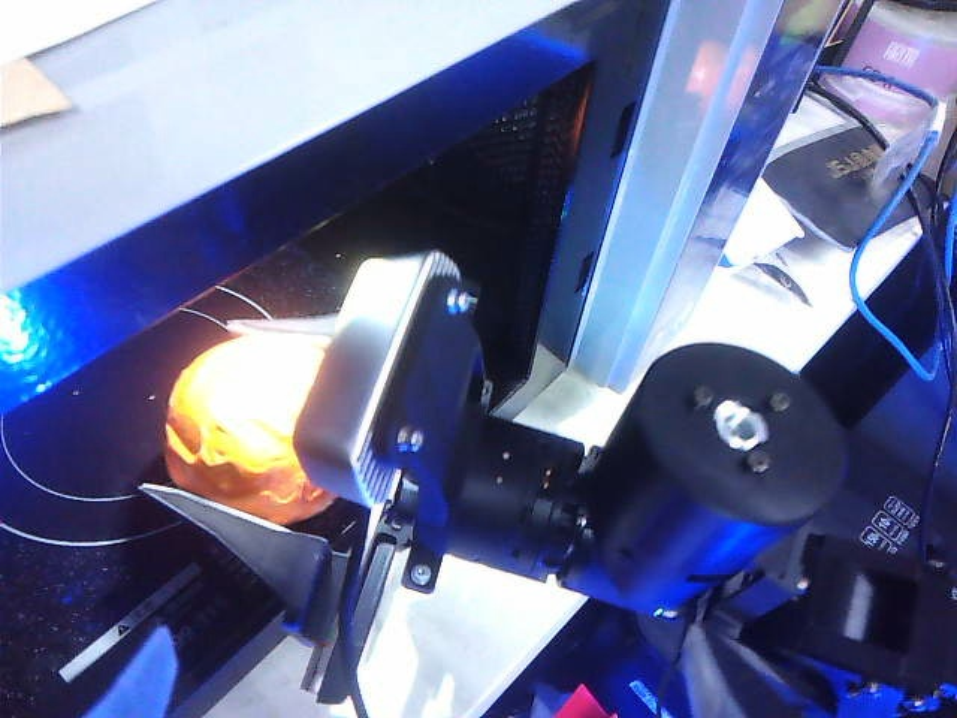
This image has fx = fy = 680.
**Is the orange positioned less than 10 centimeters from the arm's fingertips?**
no

